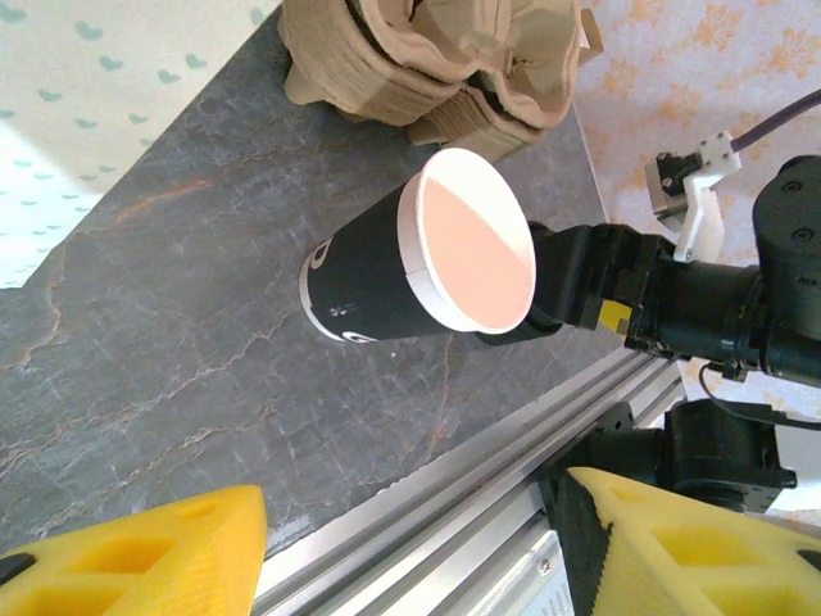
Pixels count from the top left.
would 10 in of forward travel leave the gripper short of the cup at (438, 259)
no

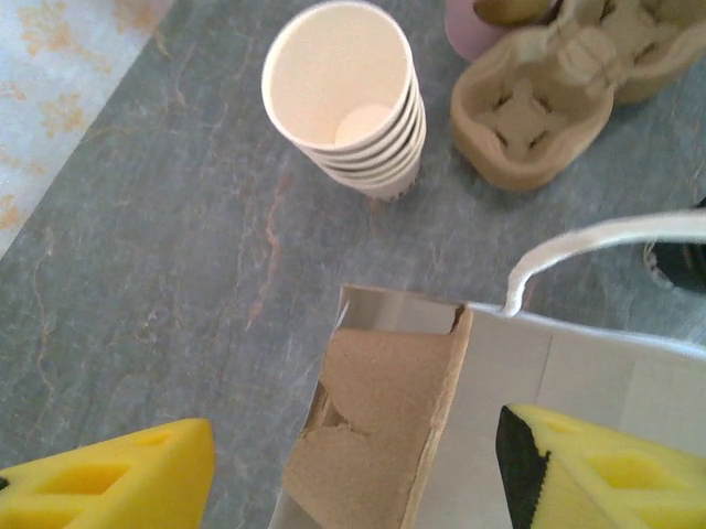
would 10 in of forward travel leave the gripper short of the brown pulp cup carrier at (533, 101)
yes

